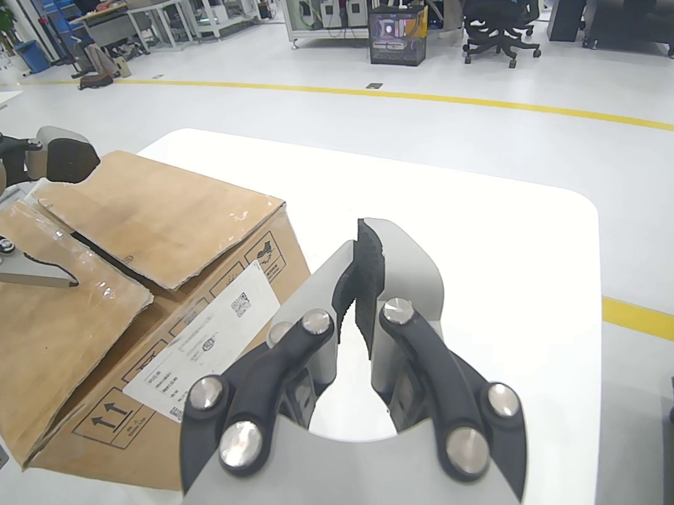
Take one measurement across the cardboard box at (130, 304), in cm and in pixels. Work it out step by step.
Actual size ≈ 28.9 cm
Edges: (78, 475), (173, 167)
Apparent size = √((173 - 78)² + (475 - 167)²) = 322 px
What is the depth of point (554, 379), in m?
0.30
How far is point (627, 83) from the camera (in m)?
2.08
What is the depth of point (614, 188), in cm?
136.9
